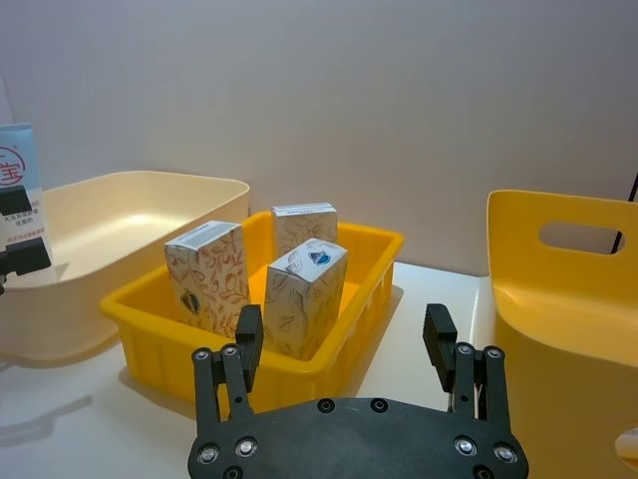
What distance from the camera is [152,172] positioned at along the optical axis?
625 mm

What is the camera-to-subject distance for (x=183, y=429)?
0.883 feet

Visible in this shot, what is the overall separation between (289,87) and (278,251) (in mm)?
236

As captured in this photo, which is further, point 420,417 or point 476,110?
point 476,110

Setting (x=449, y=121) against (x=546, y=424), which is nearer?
(x=546, y=424)

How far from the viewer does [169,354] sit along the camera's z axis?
27.0 centimetres

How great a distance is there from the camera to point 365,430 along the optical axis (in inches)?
4.43

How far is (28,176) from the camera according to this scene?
40.2 centimetres

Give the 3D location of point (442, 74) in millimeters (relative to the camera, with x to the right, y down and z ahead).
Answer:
(133, -181, 427)

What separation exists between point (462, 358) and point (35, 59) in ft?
2.70

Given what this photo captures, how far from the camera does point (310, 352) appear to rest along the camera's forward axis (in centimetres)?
29.1

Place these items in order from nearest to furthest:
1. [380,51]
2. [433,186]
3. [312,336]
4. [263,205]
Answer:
1. [312,336]
2. [380,51]
3. [433,186]
4. [263,205]

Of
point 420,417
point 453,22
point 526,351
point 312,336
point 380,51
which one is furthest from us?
point 380,51

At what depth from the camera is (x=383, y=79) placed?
0.45 metres

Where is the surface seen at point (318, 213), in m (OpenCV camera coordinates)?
(-0.002, -0.025, 0.381)

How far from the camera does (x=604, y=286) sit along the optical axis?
0.41m

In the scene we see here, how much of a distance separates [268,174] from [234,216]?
3.37 inches

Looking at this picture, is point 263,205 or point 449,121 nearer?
point 449,121

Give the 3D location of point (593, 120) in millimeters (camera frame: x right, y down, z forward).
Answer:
(274, -120, 390)

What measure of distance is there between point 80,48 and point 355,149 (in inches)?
18.81

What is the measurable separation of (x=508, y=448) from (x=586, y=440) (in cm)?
11.5

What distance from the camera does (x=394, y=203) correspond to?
1.645 feet

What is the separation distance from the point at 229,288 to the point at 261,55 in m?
0.32
